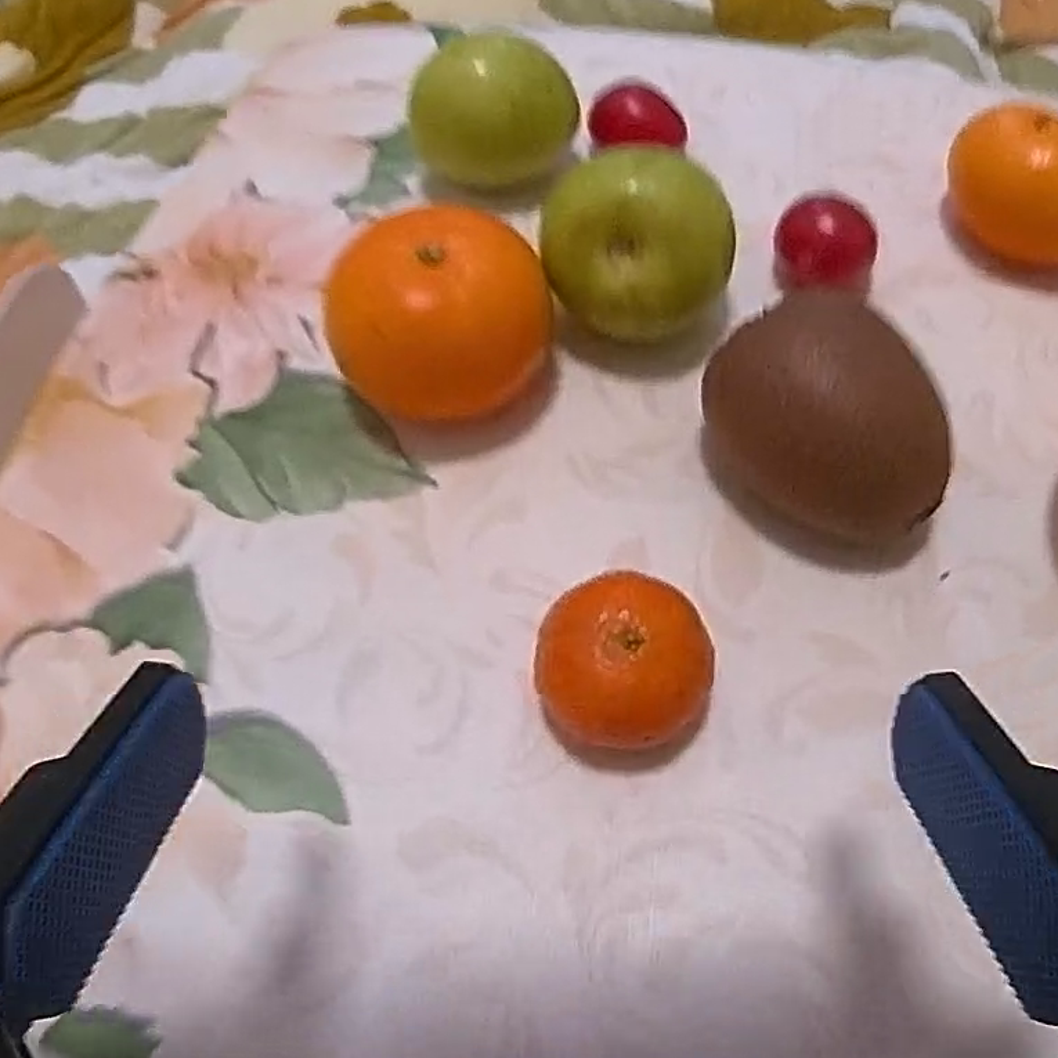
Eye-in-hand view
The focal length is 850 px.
Real-world size, the small mandarin seen at (625, 657) vs the kiwi seen at (826, 419): the larger one is the kiwi.
The horizontal direction the kiwi seen at (826, 419) must move in the image to reach the cream floral cloth seen at (422, 917) is left.
In this photo, the way the kiwi seen at (826, 419) must go, left or right, to reach the small mandarin seen at (625, 657) is left.
